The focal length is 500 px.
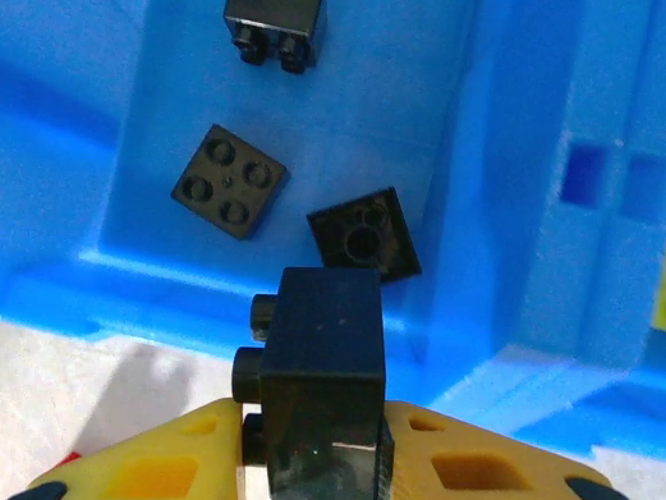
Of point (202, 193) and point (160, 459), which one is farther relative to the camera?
point (202, 193)

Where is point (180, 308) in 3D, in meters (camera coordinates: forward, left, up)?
(0.153, 0.047, -0.018)

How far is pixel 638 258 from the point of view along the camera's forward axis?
0.293 ft

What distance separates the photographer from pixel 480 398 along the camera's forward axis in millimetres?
120

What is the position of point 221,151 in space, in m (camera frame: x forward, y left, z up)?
(0.182, 0.041, 0.036)

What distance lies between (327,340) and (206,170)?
0.382 ft

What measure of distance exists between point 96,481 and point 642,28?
0.363 feet

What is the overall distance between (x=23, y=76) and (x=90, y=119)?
0.122 feet

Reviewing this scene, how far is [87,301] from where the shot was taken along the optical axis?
14.7 centimetres

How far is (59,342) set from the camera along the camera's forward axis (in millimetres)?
202

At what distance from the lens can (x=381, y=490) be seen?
0.083 m

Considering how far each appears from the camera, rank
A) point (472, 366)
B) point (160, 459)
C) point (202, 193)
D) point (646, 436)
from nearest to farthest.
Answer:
point (160, 459), point (472, 366), point (646, 436), point (202, 193)

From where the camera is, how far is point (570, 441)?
5.78 inches

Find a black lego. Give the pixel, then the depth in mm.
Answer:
(318, 379), 77 mm

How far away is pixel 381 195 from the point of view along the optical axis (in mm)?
182

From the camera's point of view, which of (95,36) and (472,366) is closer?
(472,366)

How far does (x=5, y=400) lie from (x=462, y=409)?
0.186m

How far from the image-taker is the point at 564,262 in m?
0.090
